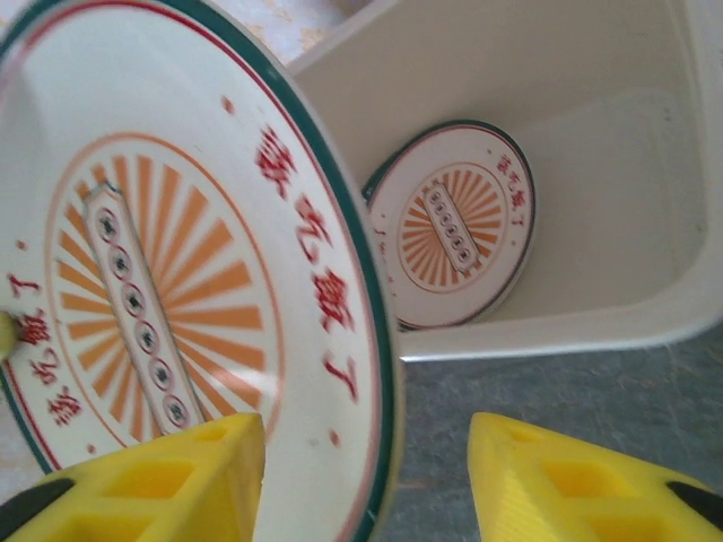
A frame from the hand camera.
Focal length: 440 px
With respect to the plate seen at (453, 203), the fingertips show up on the left side of the frame.
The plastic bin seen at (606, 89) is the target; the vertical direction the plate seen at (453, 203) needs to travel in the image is up.
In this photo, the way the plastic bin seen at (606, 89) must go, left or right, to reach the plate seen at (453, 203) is left.
